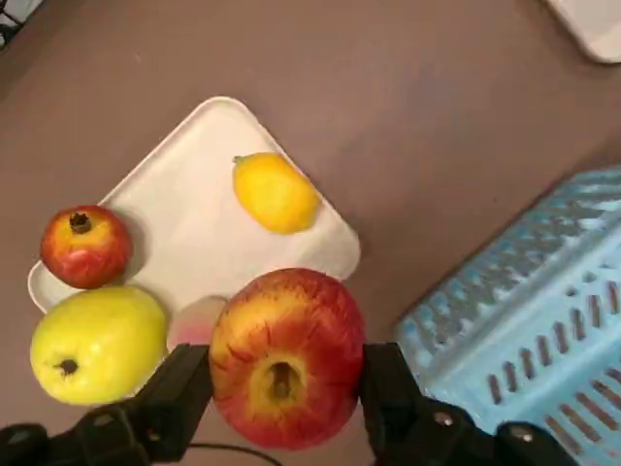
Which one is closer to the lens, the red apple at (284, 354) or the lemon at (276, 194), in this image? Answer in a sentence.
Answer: Between the red apple at (284, 354) and the lemon at (276, 194), the one that comes first in depth is the red apple.
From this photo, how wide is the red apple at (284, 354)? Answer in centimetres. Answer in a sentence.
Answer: The breadth of the red apple at (284, 354) is about 5.1 cm.
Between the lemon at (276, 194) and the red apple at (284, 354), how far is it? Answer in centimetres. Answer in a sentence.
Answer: The direct distance between the red apple at (284, 354) and the lemon at (276, 194) works out to 21.5 cm.
